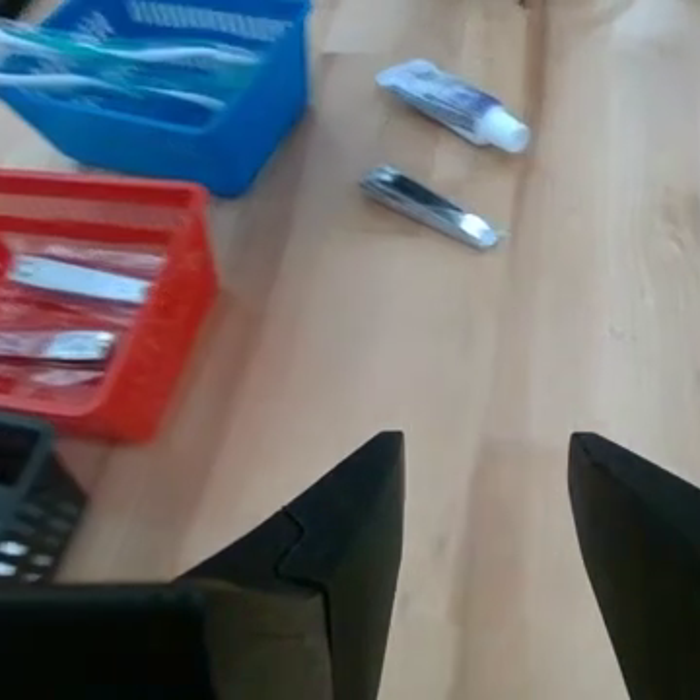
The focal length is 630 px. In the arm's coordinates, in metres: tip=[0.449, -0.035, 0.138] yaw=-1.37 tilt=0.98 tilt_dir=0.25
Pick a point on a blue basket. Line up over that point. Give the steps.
Blue basket: pixel (177, 88)
Where the gripper would land: (496, 639)
Offset right in the image ≈ -0.167 m
Offset up in the image ≈ 0.292 m
Image right, in the arm's axes = (cos(yaw), sin(yaw)) = (cos(-1.37), sin(-1.37)) = (0.199, -0.980)
Image up, in the arm's axes = (-sin(yaw), cos(yaw)) = (0.980, 0.199)
Move = offset right × image right + offset up × image up = -0.167 × (0.199, -0.980) + 0.292 × (0.980, 0.199) = (0.253, 0.222) m
Target = tip + move = (0.449, -0.035) + (0.253, 0.222) = (0.702, 0.187) m
Distance to move = √(0.253² + 0.222²) = 0.337 m
Already lined up (within 0.02 m)? 0.337 ≥ 0.02, so no
